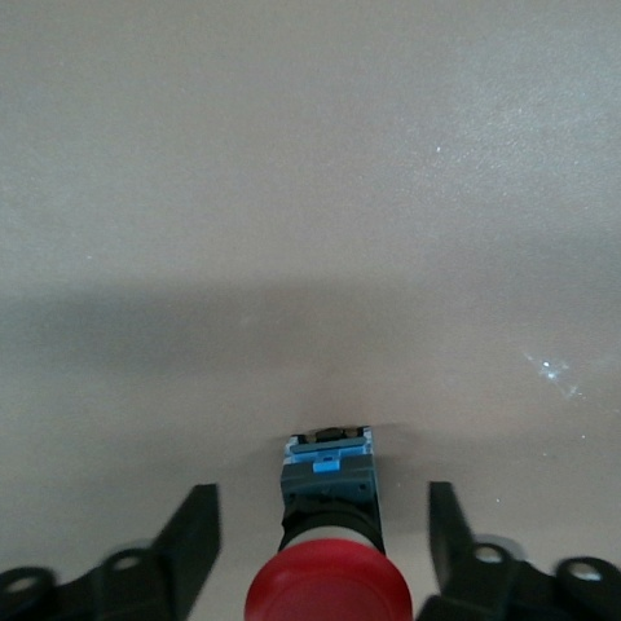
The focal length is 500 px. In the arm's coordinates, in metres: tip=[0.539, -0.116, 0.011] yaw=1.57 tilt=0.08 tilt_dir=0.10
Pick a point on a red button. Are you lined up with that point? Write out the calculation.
Red button: pixel (326, 589)
Where the gripper would land: (327, 473)
Error right in the image ~ 0.004 m
Error up in the image ~ 0.012 m (as if seen from straight overhead; perspective puts the point's pixel below the landing spot)
Image right, in the arm's axes = (cos(yaw), sin(yaw)) = (cos(1.57), sin(1.57)) = (0.001, 1.000)
Image up, in the arm's axes = (-sin(yaw), cos(yaw)) = (-1.000, 0.001)
Move = error right * image right + error up * image up = 0.004 * (0.001, 1.000) + 0.012 * (-1.000, 0.001) = (-0.012, 0.004) m
Goal = tip + move = (0.539, -0.116) + (-0.012, 0.004) = (0.527, -0.112) m
Length of the move = sqrt((-0.012)**2 + 0.004**2) = 0.013 m
Lined up (within 0.02 m)? 0.013 < 0.02, so yes
